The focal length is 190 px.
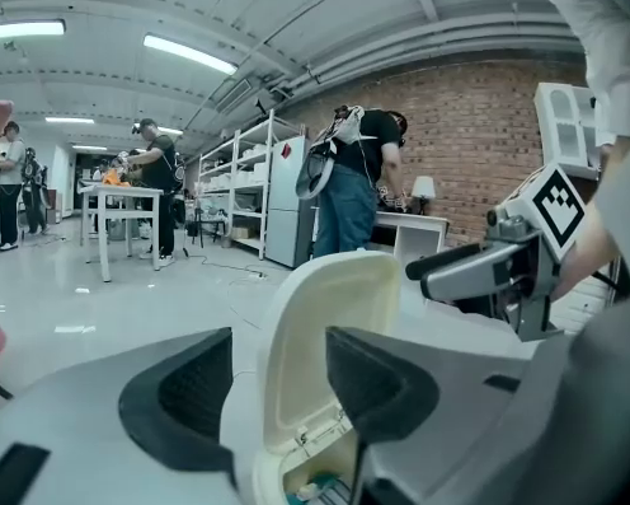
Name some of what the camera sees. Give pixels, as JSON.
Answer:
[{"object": "raised lid", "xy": [299, 344]}]

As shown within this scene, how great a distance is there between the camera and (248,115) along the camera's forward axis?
10.566 feet

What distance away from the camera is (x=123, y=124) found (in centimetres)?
264.4

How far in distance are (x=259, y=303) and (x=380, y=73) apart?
288.9cm

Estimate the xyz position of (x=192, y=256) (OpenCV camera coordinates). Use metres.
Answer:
(-1.562, 0.075, 2.145)

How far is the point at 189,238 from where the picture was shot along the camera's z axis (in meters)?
3.168

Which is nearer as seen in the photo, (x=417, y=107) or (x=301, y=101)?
(x=417, y=107)

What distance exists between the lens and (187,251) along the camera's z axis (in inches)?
91.91

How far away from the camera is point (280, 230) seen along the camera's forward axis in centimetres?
227.6

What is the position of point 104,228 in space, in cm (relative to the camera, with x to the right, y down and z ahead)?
(-159.0, -14.9, 92.5)

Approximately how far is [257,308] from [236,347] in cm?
42.6

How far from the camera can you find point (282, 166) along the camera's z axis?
2.128 meters

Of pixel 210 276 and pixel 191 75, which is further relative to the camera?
pixel 191 75

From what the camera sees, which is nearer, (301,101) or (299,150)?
(299,150)

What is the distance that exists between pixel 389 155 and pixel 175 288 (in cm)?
188.5

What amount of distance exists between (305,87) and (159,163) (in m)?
2.230

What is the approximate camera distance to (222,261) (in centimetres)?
215.2

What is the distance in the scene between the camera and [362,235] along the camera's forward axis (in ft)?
4.471
